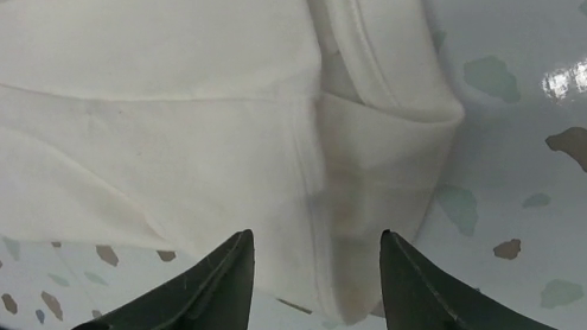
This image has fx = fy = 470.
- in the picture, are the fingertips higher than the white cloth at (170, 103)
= no
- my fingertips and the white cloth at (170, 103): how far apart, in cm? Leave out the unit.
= 8.2
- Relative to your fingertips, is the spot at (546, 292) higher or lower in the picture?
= lower
